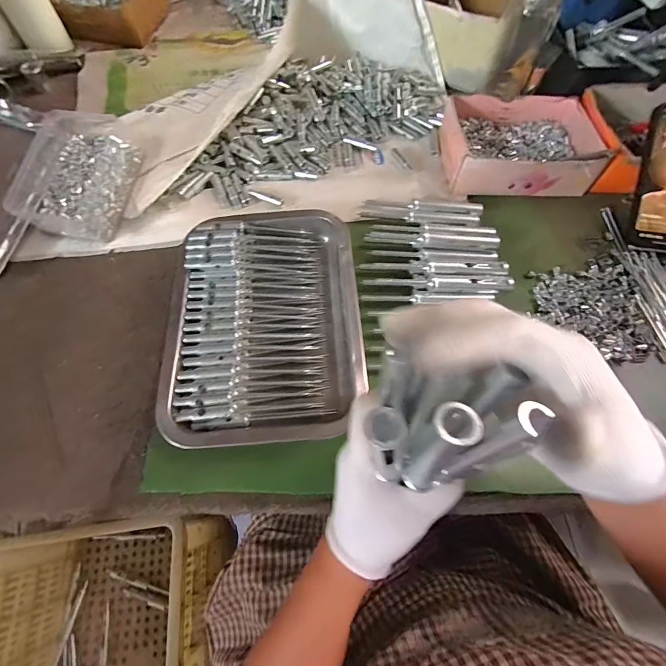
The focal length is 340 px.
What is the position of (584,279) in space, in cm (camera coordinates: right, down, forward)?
(28.9, -6.1, 39.4)

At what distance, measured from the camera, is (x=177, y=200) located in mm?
453

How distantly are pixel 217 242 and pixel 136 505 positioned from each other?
265 millimetres

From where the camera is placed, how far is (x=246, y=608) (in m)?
0.369

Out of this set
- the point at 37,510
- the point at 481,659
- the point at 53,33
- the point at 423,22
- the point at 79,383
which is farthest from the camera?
the point at 53,33

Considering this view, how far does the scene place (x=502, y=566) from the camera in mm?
403

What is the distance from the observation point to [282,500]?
0.307 meters

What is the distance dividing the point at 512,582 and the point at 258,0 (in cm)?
98.1

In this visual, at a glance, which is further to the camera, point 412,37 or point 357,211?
point 412,37

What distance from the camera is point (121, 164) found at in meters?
0.426

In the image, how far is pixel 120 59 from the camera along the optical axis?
569mm

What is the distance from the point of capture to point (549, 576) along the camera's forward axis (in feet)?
1.225

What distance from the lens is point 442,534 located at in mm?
427

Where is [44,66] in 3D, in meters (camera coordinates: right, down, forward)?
(-0.457, -0.421, 0.542)

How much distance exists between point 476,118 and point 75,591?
3.794 ft

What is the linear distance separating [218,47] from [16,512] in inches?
28.54

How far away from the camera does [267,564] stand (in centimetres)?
36.7

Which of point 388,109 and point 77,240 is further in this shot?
point 388,109

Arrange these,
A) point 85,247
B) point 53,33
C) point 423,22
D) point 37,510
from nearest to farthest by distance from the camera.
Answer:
point 37,510 → point 85,247 → point 423,22 → point 53,33

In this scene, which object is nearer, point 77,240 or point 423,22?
point 77,240

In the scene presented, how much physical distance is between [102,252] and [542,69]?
64.8 cm

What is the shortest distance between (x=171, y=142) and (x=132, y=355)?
0.961ft

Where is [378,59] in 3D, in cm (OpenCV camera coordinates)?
(7.3, -44.1, 55.1)
